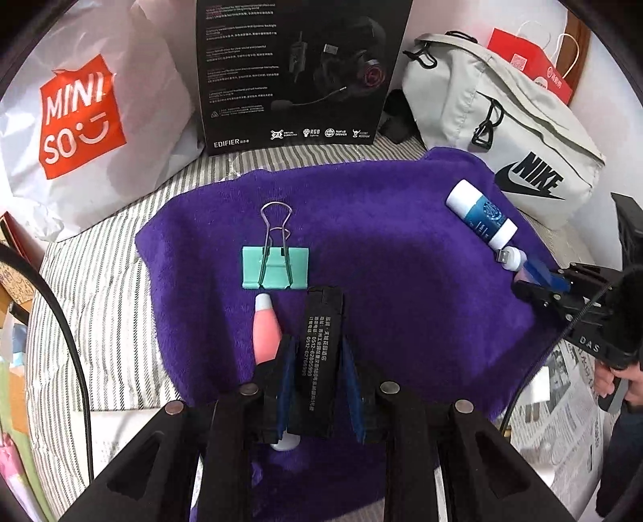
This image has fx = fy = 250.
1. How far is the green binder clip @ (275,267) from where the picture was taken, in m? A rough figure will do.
0.15 meters
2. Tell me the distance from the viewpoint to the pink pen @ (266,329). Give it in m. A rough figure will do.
0.13 meters
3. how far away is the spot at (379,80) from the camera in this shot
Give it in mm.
204 millimeters
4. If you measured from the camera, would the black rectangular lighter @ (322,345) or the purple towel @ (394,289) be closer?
The black rectangular lighter
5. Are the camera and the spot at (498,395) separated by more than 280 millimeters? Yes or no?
No
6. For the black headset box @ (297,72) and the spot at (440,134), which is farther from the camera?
The spot at (440,134)
